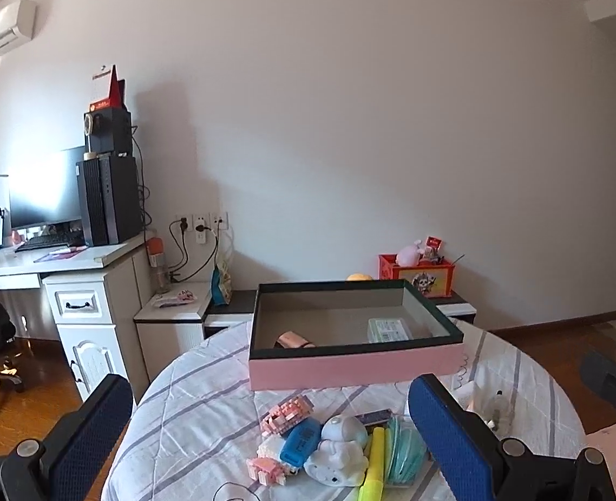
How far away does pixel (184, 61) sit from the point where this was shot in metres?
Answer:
1.38 meters
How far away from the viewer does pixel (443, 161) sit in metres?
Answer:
1.60 meters
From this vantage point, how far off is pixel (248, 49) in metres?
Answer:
1.41 meters
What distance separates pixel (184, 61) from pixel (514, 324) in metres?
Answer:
2.45 meters
